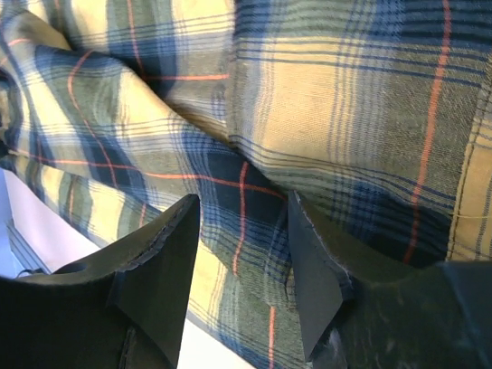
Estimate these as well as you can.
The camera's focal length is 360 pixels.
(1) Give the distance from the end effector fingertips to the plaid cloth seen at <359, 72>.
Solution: Estimated at 2.7in.
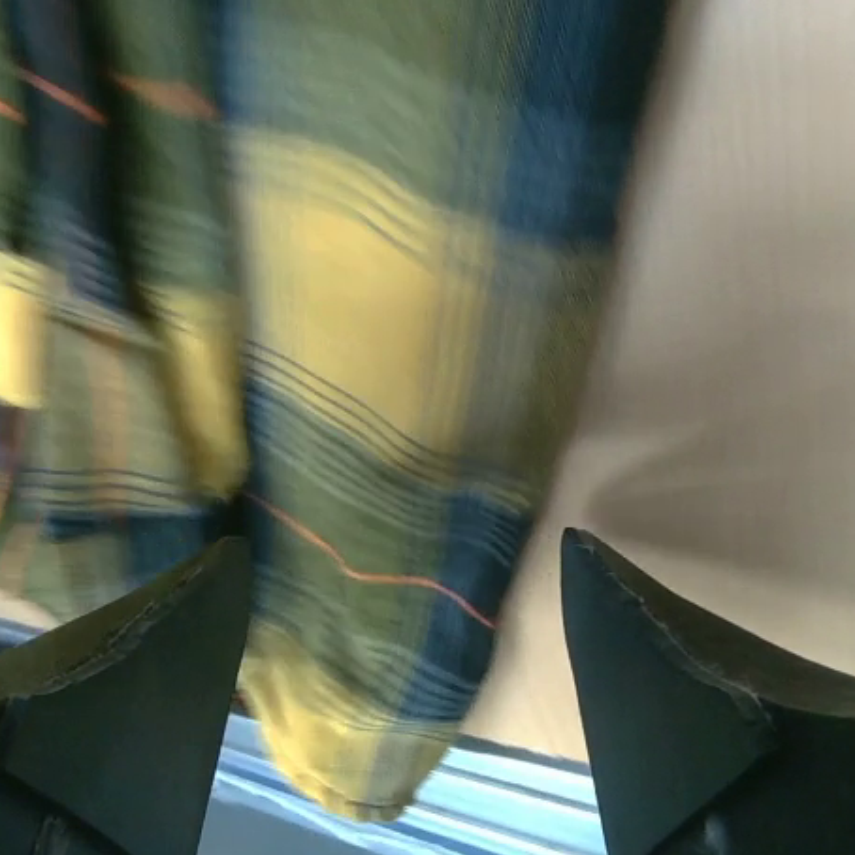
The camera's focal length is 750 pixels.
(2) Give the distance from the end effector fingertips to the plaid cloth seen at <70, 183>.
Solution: Estimated at 3.7in.
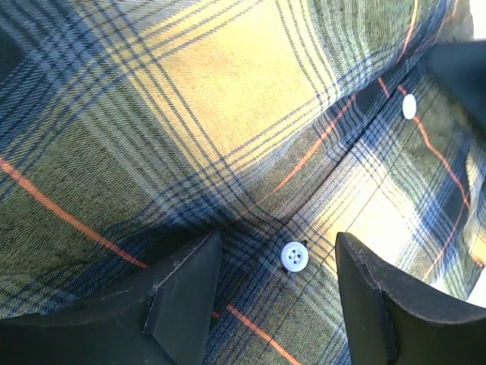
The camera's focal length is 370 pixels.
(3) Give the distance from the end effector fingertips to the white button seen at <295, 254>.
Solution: Estimated at 0.9in.
